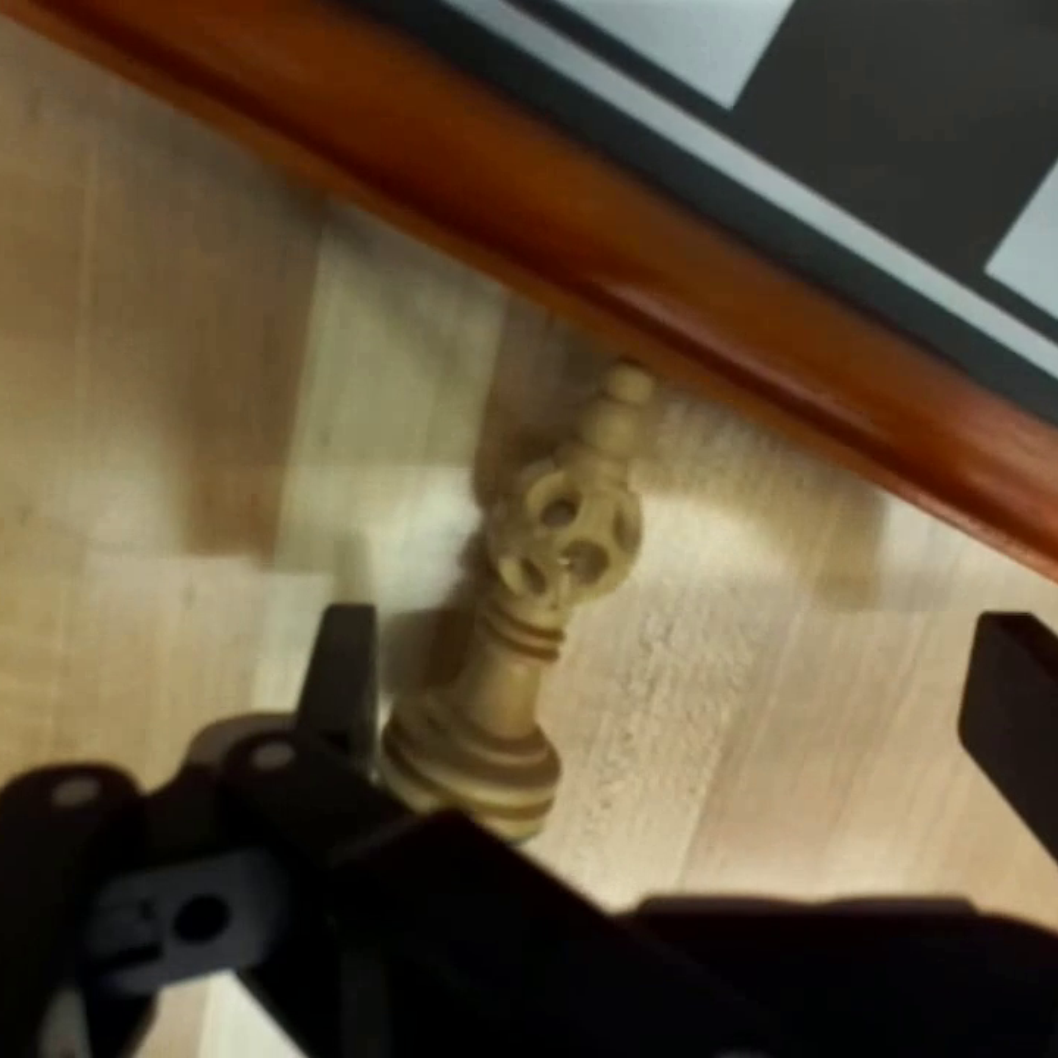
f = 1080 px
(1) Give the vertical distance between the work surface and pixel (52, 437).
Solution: approximately 0.0 cm
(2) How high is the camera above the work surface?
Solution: approximately 14.8 cm
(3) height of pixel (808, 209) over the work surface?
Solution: approximately 2.0 cm
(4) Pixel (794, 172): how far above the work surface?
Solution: approximately 2.0 cm
